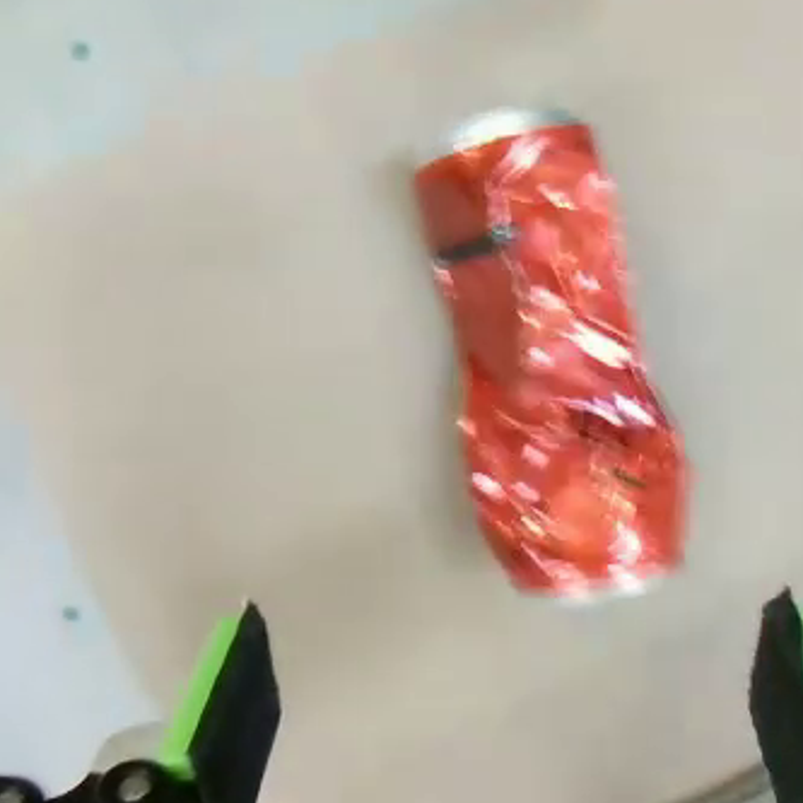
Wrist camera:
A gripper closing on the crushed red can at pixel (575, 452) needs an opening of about 4.7 cm.
